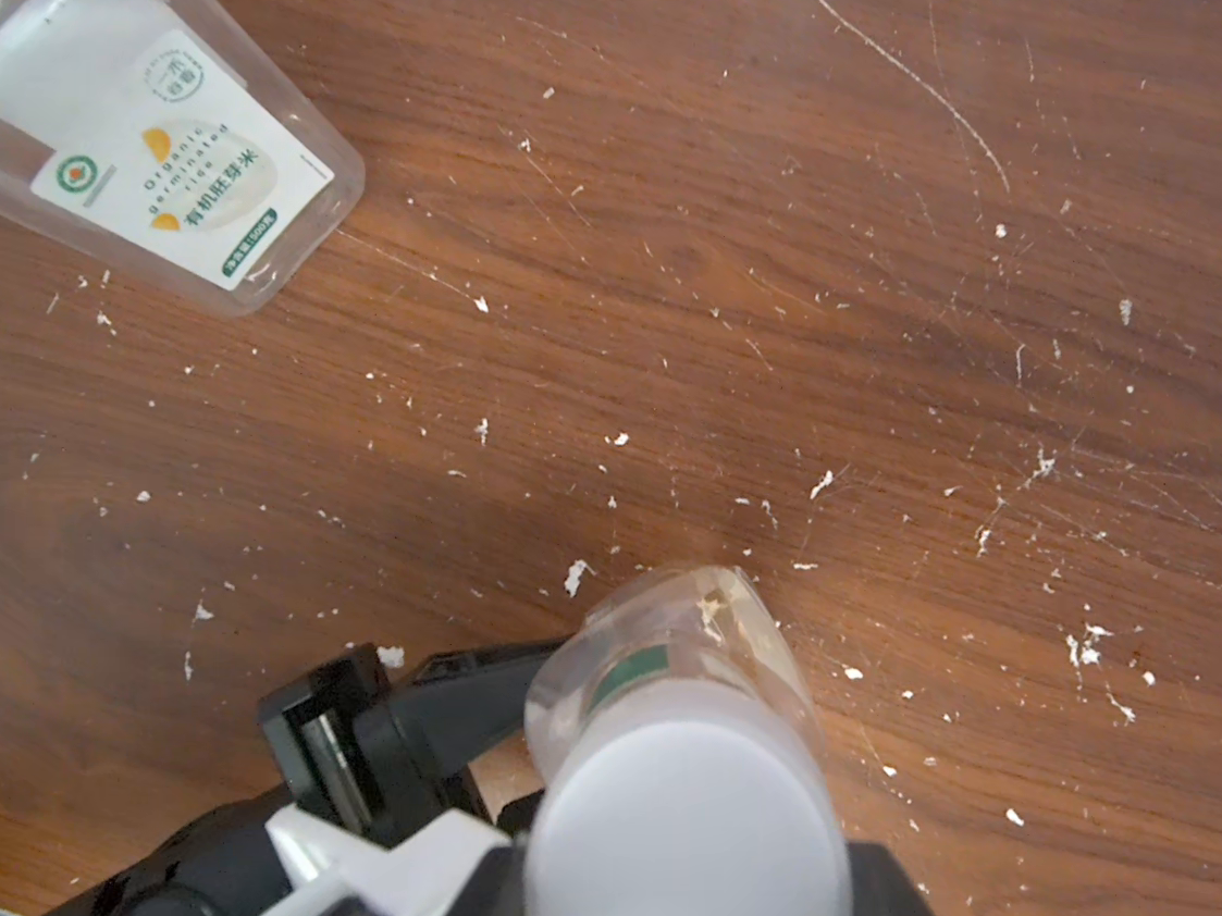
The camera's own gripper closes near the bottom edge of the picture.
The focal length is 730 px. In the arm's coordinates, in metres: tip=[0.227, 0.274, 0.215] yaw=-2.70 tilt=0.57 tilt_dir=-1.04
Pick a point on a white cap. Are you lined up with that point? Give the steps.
White cap: at (687, 865)
Where the gripper would land: (658, 886)
Offset right in the picture ≈ 0.003 m
Offset up in the picture ≈ 0.007 m
Picture right, in the arm's axes = (cos(yaw), sin(yaw)) = (cos(-2.70), sin(-2.70)) = (-0.904, -0.427)
Picture up, in the arm's axes = (-sin(yaw), cos(yaw)) = (0.427, -0.904)
Move = offset right × picture right + offset up × picture up = 0.003 × (-0.904, -0.427) + 0.007 × (0.427, -0.904) = (0.000, -0.008) m
Target = tip + move = (0.227, 0.274) + (0.000, -0.008) = (0.227, 0.266) m
Length of the move = √(0.000² + (-0.008)²) = 0.008 m
Lined up (within 0.02 m)? 0.008 < 0.02, so yes
